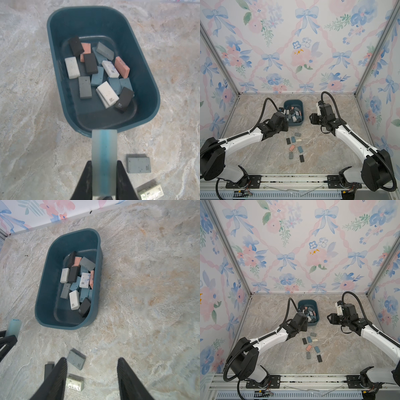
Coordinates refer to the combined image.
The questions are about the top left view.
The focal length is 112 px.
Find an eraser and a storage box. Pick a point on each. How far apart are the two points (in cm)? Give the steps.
Eraser: at (103, 147), depth ~ 8.9 cm
Storage box: at (68, 22), depth ~ 24.0 cm
Difference in the image plane ~ 20.7 cm
Depth difference = 24.0 - 8.9 = 15.1 cm
Straight-line distance = sqrt(difference in the image plane**2 + depth difference**2) = sqrt(20.7**2 + 15.1**2) = 25.6 cm
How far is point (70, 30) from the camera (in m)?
0.254
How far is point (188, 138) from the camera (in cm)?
25.4
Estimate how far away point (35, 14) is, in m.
0.286
